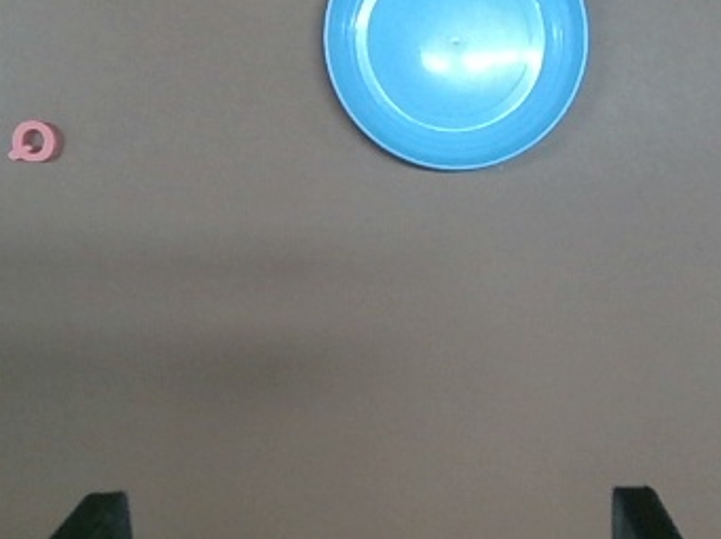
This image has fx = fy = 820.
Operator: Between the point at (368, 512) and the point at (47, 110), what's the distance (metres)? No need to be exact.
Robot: 0.41 metres.
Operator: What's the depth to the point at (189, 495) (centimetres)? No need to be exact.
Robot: 68 centimetres.
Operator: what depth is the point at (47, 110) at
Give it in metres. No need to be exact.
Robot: 0.65 metres.
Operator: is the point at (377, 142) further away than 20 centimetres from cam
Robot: Yes.
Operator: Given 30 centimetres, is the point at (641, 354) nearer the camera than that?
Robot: No.
